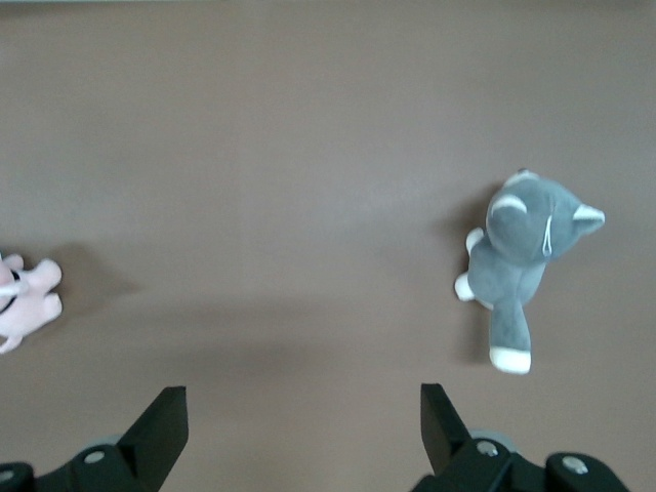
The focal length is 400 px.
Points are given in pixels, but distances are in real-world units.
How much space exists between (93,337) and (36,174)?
275 millimetres

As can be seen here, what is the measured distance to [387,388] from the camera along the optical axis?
0.634 metres

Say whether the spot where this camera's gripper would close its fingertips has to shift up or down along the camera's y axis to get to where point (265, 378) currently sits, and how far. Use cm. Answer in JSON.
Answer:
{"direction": "down", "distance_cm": 15.0}

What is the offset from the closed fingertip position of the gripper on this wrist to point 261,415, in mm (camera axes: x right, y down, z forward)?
(-99, 210, 469)

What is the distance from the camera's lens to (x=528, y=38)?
62.8 cm

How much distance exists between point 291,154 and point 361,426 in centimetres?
45.0

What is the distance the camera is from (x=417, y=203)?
0.631 m

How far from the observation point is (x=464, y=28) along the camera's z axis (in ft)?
2.060

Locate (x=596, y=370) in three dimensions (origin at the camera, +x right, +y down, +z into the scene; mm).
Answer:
(429, 199, 635)

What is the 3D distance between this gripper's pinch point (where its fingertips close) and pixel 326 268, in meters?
0.468

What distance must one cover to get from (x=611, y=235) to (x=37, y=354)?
3.083ft

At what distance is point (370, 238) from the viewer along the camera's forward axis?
63.1 centimetres

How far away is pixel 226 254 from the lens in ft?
2.062

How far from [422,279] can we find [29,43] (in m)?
0.727

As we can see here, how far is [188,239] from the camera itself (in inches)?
24.71

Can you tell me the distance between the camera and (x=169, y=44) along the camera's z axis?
0.624 metres

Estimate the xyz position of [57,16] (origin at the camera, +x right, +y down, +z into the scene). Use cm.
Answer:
(-43.1, -36.5, 62.3)

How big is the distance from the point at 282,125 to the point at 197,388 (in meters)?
0.441

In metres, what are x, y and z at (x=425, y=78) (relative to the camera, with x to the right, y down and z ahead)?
(0.152, -0.269, 0.628)

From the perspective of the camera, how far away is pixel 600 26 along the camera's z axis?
2.063ft

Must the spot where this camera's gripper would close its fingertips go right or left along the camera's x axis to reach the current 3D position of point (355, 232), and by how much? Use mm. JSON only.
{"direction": "right", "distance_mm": 50}

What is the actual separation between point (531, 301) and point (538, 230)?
0.195 metres
